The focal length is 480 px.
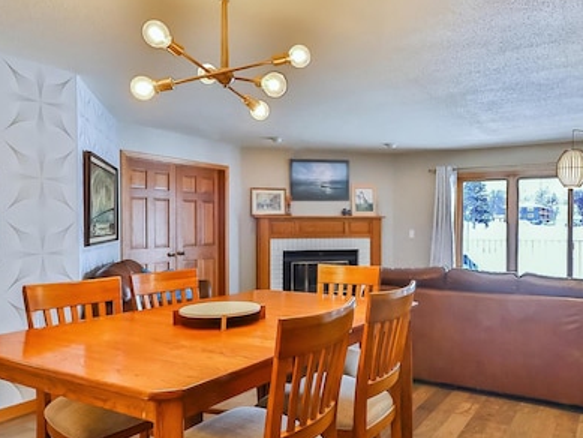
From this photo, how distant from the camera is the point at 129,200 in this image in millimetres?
5244

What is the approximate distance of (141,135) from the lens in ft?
17.5

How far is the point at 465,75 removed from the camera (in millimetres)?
3268

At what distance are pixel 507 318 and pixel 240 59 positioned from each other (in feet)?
8.01

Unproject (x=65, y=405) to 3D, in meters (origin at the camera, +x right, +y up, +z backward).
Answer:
(-0.77, -0.65, -1.77)

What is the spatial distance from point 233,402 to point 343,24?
96.1 inches

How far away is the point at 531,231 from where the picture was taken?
593cm

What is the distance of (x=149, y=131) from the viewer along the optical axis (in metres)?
5.41

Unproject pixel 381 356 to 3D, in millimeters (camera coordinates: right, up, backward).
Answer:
(318, -483, -1624)

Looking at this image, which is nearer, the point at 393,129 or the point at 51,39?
the point at 51,39

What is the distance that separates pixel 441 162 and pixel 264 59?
4179 mm

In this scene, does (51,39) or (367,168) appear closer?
(51,39)

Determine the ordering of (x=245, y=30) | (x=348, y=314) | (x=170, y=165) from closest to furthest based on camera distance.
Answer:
1. (x=348, y=314)
2. (x=245, y=30)
3. (x=170, y=165)

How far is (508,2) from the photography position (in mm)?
2171

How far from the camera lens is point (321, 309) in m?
2.17

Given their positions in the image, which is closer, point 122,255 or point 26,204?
point 26,204

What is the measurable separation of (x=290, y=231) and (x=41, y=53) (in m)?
3.88

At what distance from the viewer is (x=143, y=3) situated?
2.47 m

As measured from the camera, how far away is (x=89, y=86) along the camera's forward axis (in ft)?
12.9

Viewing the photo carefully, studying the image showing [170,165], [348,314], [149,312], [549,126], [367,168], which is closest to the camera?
[348,314]

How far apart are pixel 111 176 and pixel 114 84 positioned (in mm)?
969

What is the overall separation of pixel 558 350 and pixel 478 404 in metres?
0.65

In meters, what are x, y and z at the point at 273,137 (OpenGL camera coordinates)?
(-0.18, 0.97, -5.85)
